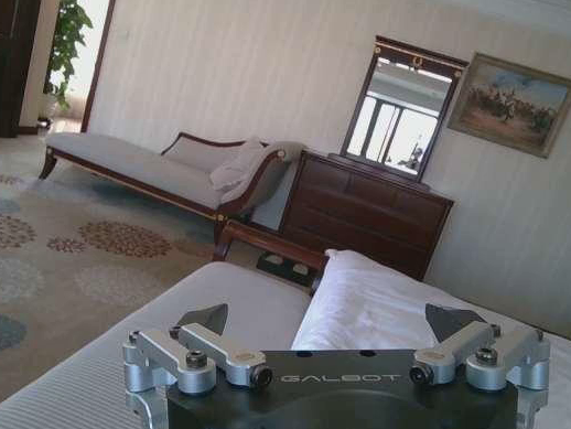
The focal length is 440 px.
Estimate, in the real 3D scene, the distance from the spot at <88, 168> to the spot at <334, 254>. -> 7.8 ft
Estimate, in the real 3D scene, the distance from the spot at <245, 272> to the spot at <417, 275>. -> 6.0 ft
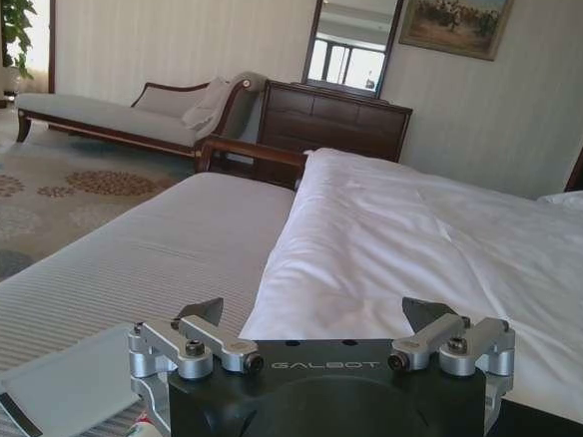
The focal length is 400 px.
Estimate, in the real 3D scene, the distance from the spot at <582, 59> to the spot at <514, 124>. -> 2.3 ft
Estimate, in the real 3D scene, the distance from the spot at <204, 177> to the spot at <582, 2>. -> 11.1 ft
